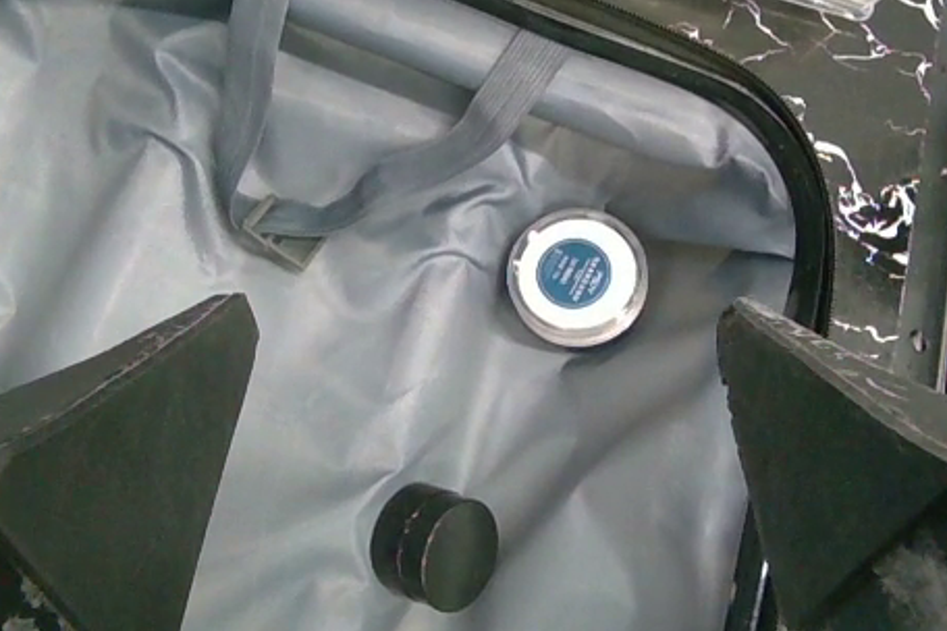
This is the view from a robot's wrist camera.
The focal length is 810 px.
**Question:** From the viewpoint of the camera, is the luggage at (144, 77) to the right or left of the small black round cap at (435, 536)?
**Answer:** left

**Question:** I'm curious, is the small black round cap at (435, 536) wider than 3 inches?
**Answer:** no

**Question:** To head to the small black round cap at (435, 536), should the luggage move down or up in the image?
**Answer:** down

